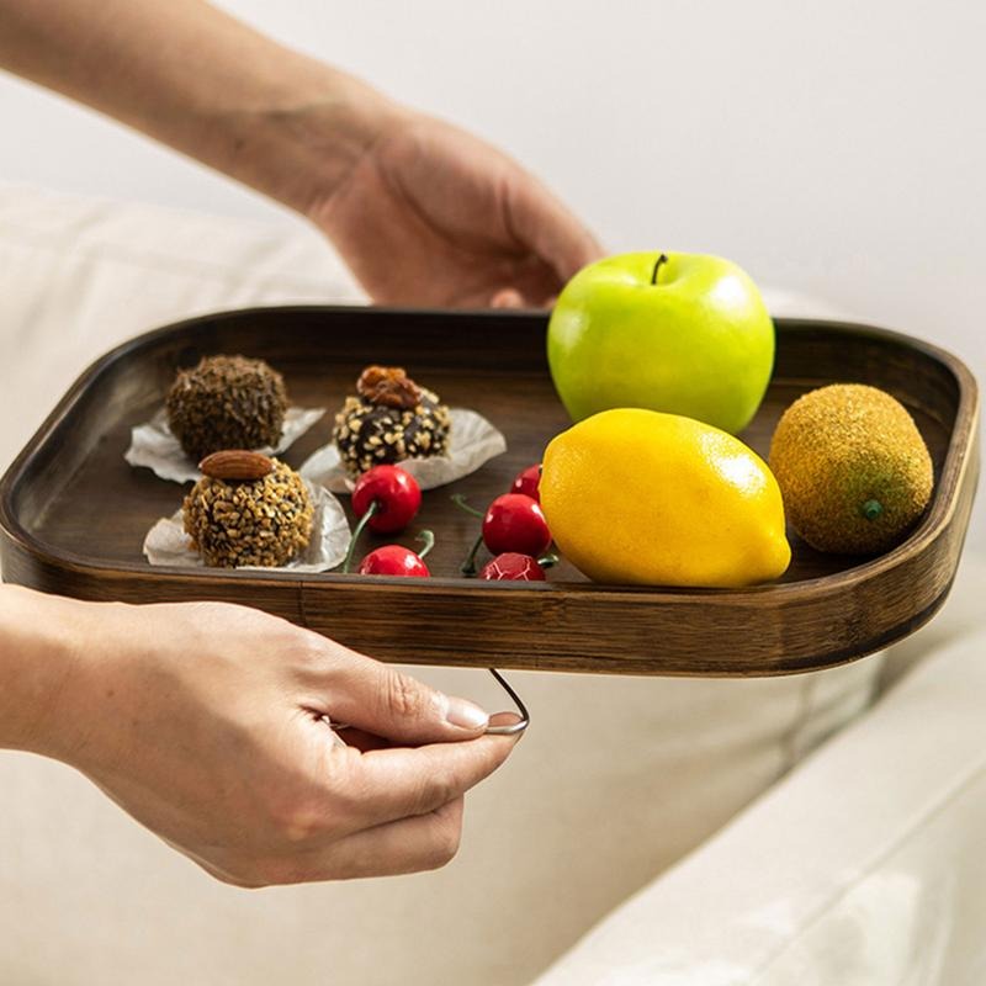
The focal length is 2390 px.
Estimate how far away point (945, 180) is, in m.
1.163
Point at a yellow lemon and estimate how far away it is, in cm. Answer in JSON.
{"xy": [663, 502], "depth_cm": 75.6}
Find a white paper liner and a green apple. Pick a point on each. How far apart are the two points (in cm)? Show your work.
White paper liner: pixel (429, 470), depth: about 86.1 cm
Green apple: pixel (663, 339), depth: about 85.8 cm
Difference in the image plane: about 9.6 cm
Depth difference = 86.1 - 85.8 = 0.3 cm
Distance = sqrt(difference in the image plane^2 + depth difference^2) = sqrt(9.6^2 + 0.3^2) = 9.6 cm
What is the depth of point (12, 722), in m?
0.759
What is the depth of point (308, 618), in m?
0.762
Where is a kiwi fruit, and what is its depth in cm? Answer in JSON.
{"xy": [851, 468], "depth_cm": 77.8}
